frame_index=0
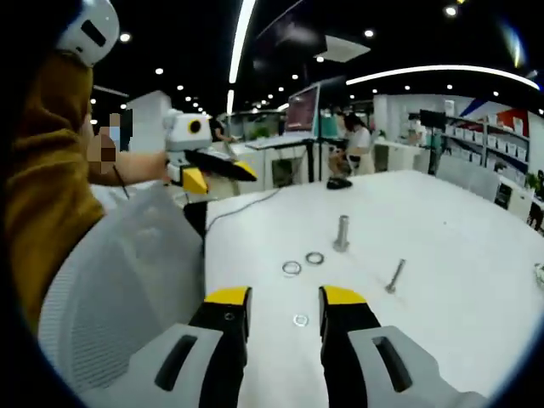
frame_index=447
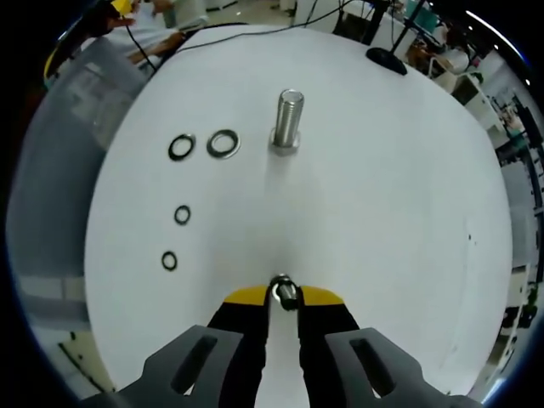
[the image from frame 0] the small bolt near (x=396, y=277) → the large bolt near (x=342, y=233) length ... 15.2 centimetres.
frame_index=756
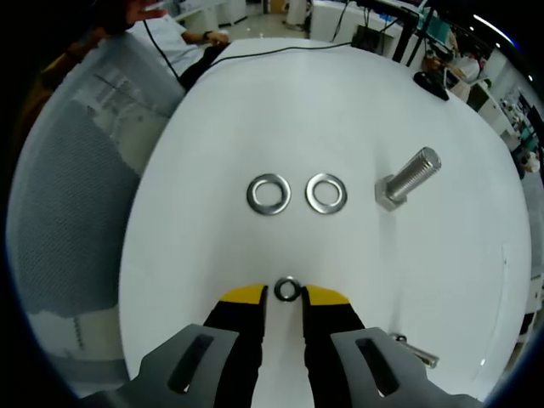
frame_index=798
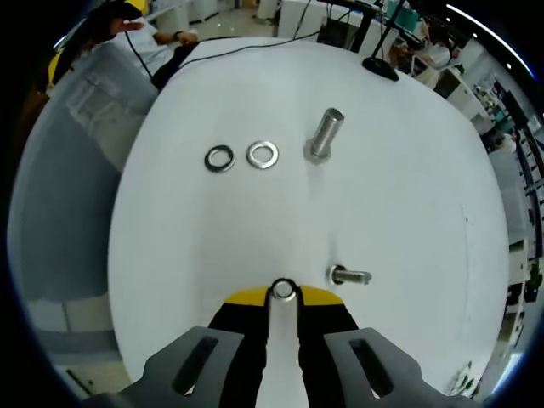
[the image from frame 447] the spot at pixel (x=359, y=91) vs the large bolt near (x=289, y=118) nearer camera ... The large bolt near (x=289, y=118).
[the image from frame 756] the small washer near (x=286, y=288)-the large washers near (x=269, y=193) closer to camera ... The small washer.
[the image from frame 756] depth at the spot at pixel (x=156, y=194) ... 14.8 centimetres.
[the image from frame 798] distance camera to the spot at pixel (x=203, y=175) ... 17.9 centimetres.
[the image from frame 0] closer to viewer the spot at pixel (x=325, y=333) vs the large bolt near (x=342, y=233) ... The spot at pixel (x=325, y=333).
